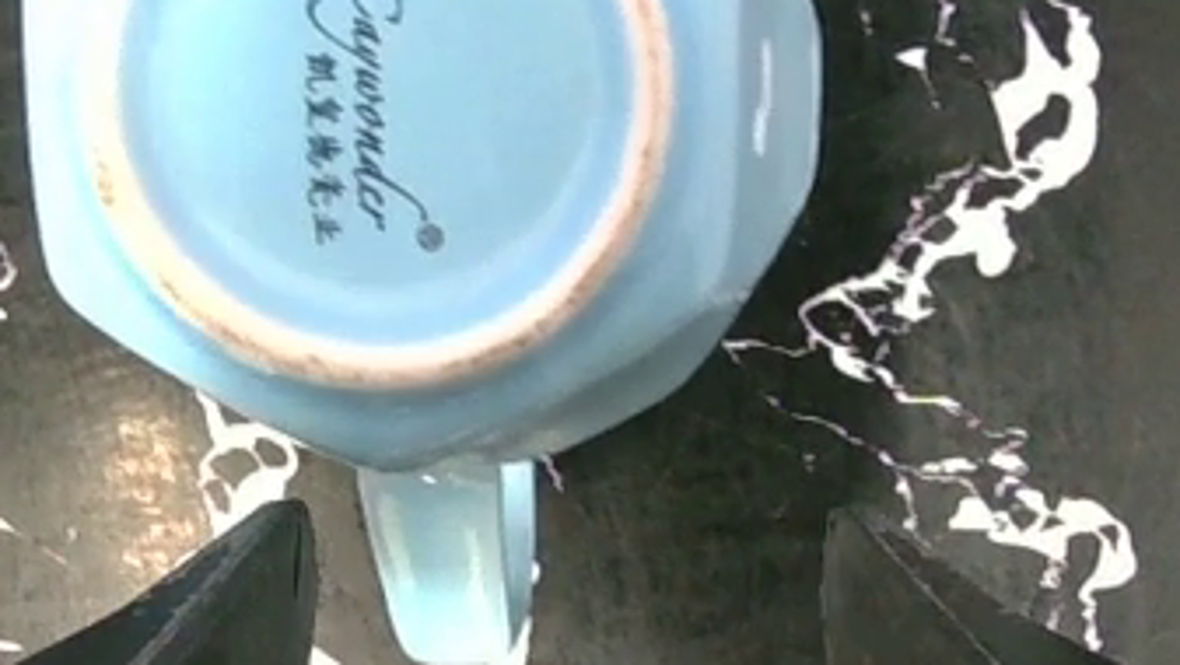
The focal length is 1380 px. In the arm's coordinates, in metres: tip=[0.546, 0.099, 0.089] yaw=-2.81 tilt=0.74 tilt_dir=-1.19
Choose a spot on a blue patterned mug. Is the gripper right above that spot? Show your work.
Blue patterned mug: at (421, 22)
Going straight down, the gripper lands at: (591, 417)
Error right in the picture ≈ -0.009 m
Error up in the picture ≈ 0.052 m
Picture right, in the arm's axes = (cos(yaw), sin(yaw)) = (cos(-2.81), sin(-2.81)) = (-0.946, -0.326)
Picture up, in the arm's axes = (-sin(yaw), cos(yaw)) = (0.326, -0.946)
Move = error right × picture right + error up × picture up = -0.009 × (-0.946, -0.326) + 0.052 × (0.326, -0.946) = (0.025, -0.046) m
Goal = tip + move = (0.546, 0.099) + (0.025, -0.046) = (0.571, 0.053) m
Length of the move = √(0.025² + (-0.046)²) = 0.052 m
Lined up (within 0.02 m)? 0.052 ≥ 0.02, so no
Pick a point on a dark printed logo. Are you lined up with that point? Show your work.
Dark printed logo: at (344, 134)
Going straight down, the gripper lands at: (591, 417)
Error right in the picture ≈ -0.015 m
Error up in the picture ≈ 0.043 m
Picture right, in the arm's axes = (cos(yaw), sin(yaw)) = (cos(-2.81), sin(-2.81)) = (-0.946, -0.326)
Picture up, in the arm's axes = (-sin(yaw), cos(yaw)) = (0.326, -0.946)
Move = error right × picture right + error up × picture up = -0.015 × (-0.946, -0.326) + 0.043 × (0.326, -0.946) = (0.028, -0.036) m
Goal = tip + move = (0.546, 0.099) + (0.028, -0.036) = (0.574, 0.063) m
Length of the move = √(0.028² + (-0.036)²) = 0.046 m
Lined up (within 0.02 m)? 0.046 ≥ 0.02, so no
